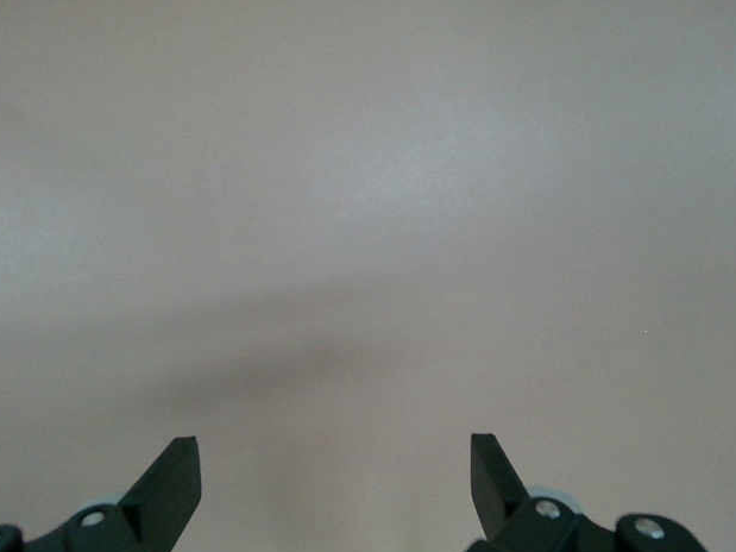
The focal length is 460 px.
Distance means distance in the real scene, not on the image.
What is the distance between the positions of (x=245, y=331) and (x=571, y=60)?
1.859 ft

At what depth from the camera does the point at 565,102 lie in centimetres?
60.7

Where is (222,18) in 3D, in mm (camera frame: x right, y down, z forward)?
(-186, -331, 585)

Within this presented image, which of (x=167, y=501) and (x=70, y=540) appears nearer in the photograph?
(x=70, y=540)

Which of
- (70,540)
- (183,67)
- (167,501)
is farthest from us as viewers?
(183,67)

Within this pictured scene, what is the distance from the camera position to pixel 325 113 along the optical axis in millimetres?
602

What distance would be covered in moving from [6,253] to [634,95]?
86.9cm

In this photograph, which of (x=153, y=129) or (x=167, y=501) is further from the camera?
(x=153, y=129)

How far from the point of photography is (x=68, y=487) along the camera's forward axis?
65.4cm

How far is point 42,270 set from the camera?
0.618 meters

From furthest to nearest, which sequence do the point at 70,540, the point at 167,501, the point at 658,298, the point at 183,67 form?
the point at 658,298, the point at 183,67, the point at 167,501, the point at 70,540

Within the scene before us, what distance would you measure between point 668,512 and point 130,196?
895mm

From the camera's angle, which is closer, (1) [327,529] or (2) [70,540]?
(2) [70,540]

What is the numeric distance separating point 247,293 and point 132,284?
158 mm

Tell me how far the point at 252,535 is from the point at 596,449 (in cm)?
51.9

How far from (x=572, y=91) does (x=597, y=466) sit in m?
0.533

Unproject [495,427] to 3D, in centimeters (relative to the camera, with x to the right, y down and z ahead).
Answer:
(18.3, 21.8, 66.0)

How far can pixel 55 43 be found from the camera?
0.584m

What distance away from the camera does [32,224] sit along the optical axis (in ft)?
2.003

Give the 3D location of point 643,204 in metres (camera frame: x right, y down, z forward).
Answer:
(0.377, -0.098, 0.625)

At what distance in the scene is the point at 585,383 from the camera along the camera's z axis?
655 mm

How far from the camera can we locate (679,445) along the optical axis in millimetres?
669

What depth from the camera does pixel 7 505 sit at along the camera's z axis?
25.79 inches
